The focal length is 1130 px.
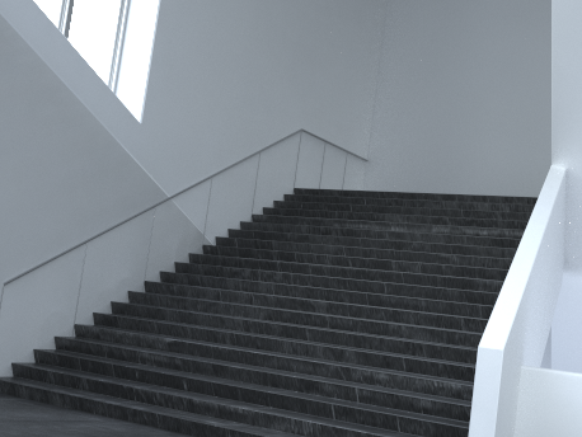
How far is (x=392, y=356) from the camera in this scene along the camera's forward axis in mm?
12298

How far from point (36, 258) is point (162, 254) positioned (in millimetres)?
2882

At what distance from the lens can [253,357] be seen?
1317 centimetres

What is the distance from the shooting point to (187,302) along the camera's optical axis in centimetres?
1557

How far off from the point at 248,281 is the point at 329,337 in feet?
8.87

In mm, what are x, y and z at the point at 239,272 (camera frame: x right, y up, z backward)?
(-728, -774, -16513)

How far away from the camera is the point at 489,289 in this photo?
14148 mm

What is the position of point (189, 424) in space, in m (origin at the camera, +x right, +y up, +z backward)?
(-1.00, -2.07, -11.64)

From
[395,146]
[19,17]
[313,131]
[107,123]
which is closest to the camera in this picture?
[19,17]

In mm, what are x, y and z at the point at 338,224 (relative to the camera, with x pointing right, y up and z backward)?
(775, -90, -18249)

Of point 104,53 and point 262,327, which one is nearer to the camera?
point 262,327

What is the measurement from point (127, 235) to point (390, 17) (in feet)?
33.4

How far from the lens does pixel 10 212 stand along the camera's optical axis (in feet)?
45.8

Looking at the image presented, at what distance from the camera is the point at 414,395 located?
11279 mm

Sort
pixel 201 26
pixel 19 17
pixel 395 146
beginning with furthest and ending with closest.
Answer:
pixel 395 146, pixel 201 26, pixel 19 17

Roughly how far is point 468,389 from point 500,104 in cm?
1174

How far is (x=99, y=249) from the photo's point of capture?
1565 cm

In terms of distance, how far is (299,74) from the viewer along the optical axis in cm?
2069

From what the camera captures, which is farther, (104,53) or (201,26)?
(201,26)

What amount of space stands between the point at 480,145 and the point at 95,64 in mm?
8851

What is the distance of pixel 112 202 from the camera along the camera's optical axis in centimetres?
1581

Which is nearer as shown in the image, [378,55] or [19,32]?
[19,32]

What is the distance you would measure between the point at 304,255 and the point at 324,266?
0.83 meters
